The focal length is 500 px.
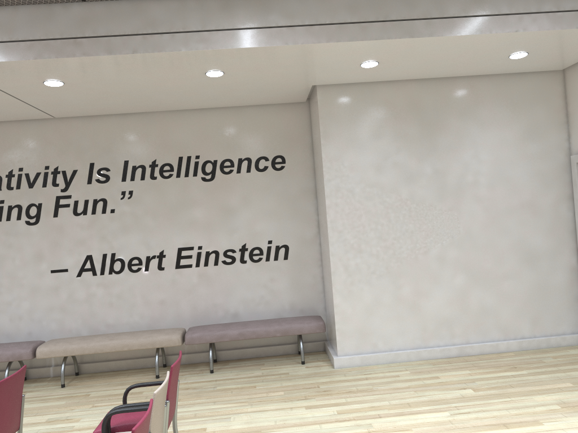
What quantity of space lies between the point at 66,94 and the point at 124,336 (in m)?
3.05

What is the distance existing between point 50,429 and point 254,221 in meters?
3.45

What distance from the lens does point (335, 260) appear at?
20.4 feet

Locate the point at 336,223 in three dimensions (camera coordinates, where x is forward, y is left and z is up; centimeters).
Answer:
(622, -59, -8)

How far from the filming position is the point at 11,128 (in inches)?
268

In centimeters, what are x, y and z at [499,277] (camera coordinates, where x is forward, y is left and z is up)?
(635, -267, -77)

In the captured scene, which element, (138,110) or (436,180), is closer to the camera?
(436,180)

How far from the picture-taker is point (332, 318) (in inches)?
255

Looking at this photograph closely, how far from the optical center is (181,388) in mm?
5874

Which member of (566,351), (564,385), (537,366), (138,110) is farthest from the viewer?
(138,110)

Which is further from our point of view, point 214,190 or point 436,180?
point 214,190

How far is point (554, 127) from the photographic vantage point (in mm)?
6403

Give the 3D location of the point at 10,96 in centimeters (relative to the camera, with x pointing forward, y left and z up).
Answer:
(560, 312, 135)

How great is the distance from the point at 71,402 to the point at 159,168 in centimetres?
313

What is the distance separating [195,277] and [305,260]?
1.55m

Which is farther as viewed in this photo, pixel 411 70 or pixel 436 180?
pixel 436 180

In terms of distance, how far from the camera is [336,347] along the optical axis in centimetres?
630

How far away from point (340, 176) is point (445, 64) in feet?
5.76

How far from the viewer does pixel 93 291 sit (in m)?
6.87

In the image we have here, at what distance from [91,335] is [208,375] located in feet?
6.00

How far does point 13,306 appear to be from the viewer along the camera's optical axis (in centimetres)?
680

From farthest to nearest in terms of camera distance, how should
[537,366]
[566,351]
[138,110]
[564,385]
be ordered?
[138,110], [566,351], [537,366], [564,385]

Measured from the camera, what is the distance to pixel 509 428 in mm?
4170
